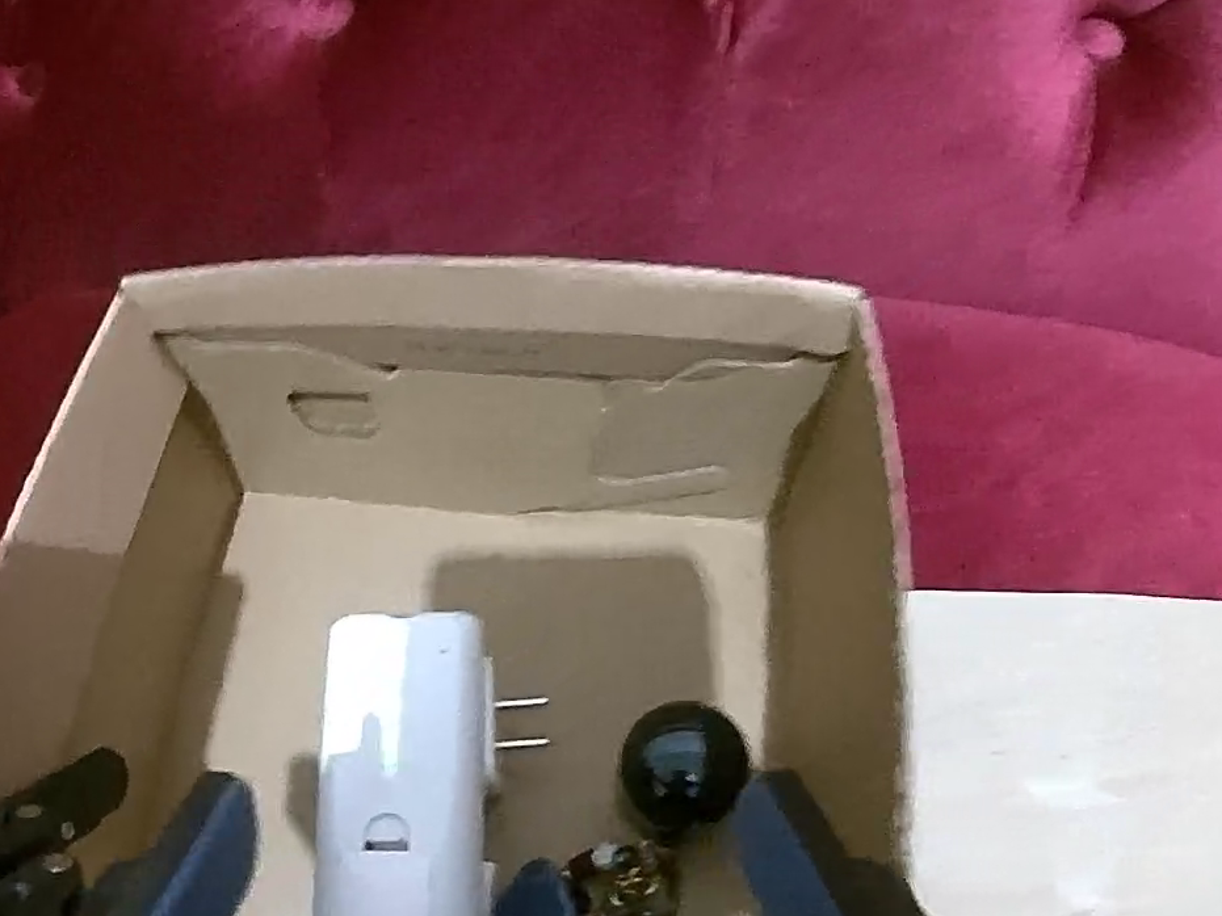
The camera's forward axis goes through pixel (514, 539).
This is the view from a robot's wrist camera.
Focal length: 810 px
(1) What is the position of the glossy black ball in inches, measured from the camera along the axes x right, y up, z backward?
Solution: (1.9, -2.1, -8.1)
